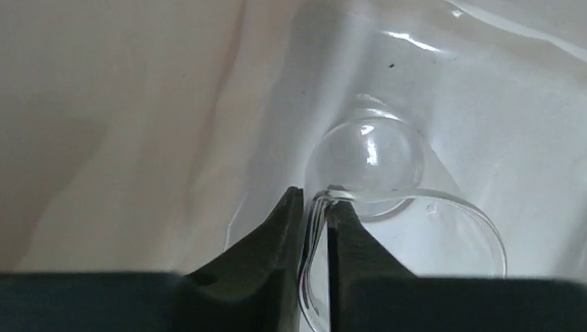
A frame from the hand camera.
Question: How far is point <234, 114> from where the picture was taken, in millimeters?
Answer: 178 mm from the camera.

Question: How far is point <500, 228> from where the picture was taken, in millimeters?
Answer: 190 mm from the camera.

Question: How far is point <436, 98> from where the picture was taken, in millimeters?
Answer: 172 mm from the camera.

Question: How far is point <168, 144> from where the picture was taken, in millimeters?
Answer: 186 mm from the camera.

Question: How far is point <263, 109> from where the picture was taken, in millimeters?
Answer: 174 mm from the camera.

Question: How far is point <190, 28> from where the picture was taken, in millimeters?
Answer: 170 mm from the camera.

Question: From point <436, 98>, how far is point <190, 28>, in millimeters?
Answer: About 101 mm.

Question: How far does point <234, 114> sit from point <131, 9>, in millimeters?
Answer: That's roughly 55 mm.

